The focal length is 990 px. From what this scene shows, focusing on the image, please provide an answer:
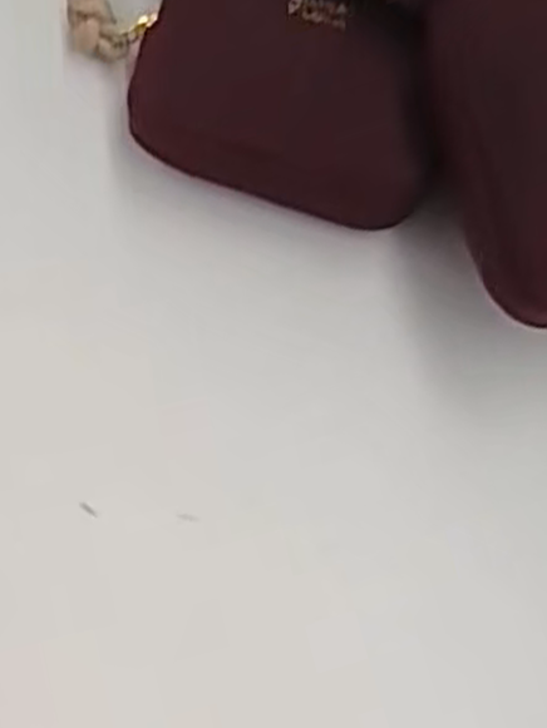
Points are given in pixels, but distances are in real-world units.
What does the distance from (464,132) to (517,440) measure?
4.21 inches

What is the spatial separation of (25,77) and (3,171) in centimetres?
3.5

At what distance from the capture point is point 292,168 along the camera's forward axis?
1.185ft

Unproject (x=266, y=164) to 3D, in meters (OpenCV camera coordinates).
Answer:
(-0.003, -0.068, 0.360)

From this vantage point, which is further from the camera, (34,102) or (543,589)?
(34,102)

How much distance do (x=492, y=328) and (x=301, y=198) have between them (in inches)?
3.22

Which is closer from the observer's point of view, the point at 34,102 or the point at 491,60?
the point at 491,60

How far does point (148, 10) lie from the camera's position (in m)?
0.374

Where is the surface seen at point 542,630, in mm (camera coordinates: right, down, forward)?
(96, 95, 348)

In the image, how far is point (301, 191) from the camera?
1.193 ft

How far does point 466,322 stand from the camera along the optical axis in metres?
0.359

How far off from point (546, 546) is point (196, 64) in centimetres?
21.1

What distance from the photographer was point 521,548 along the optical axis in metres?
0.355

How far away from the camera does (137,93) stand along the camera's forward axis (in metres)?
0.368

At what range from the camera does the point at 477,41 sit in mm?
339

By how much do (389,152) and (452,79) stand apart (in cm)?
3.0

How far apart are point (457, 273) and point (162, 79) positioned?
0.125 metres

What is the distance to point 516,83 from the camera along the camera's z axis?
1.102 feet

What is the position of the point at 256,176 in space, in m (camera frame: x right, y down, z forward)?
(-0.006, -0.065, 0.362)

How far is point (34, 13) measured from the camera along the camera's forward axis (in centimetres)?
38.9

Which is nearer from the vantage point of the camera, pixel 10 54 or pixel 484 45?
pixel 484 45
